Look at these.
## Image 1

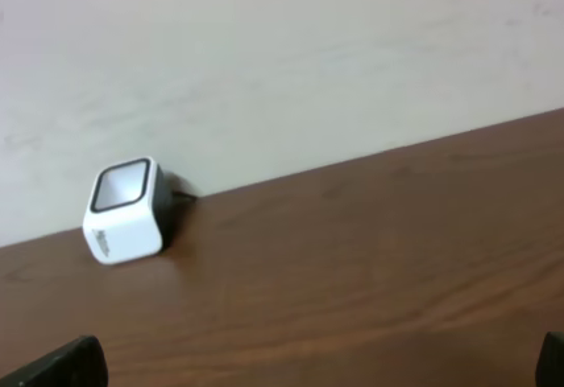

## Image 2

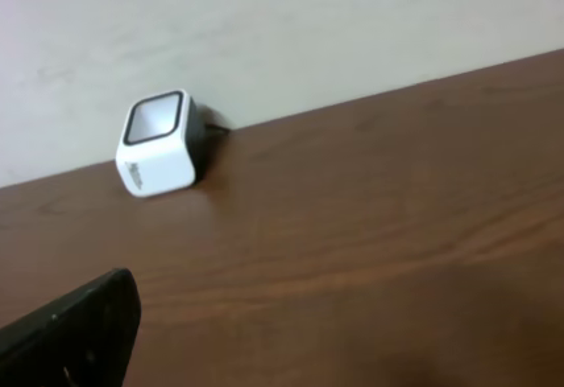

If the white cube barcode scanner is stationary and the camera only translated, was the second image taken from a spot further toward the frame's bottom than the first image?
yes
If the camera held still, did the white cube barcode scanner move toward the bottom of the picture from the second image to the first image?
yes
